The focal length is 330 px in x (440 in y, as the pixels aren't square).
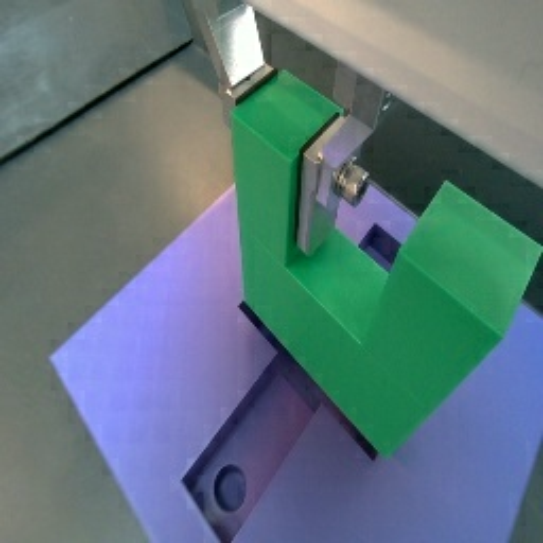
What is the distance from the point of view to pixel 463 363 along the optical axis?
9.8 cm

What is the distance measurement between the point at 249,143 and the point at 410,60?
0.220 ft

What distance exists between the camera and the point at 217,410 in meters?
0.186

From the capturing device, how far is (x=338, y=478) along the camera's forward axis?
172 mm

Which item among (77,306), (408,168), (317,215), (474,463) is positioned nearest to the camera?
(317,215)

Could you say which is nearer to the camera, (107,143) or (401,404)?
(401,404)

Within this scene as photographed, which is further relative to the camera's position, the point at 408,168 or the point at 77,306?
the point at 408,168

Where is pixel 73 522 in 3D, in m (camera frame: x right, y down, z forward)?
(-0.122, 0.120, 0.207)

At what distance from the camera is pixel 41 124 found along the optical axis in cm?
35.8

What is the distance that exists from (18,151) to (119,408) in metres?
0.291

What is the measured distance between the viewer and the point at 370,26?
69mm

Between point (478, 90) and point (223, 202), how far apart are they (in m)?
0.207

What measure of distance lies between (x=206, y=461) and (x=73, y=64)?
0.368 meters

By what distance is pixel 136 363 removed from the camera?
0.647 ft

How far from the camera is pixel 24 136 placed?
351 millimetres

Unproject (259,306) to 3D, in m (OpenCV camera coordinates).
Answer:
(-0.003, 0.015, 0.187)

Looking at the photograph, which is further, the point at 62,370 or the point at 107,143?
the point at 107,143

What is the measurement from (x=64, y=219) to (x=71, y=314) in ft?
0.274

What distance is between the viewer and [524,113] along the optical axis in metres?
0.057

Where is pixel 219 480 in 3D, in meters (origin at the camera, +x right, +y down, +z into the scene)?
(-0.027, 0.092, 0.194)

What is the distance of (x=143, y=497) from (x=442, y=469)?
0.157 metres

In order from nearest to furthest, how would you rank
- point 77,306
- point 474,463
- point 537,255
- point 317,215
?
point 537,255, point 317,215, point 474,463, point 77,306

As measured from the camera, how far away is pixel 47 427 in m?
0.232
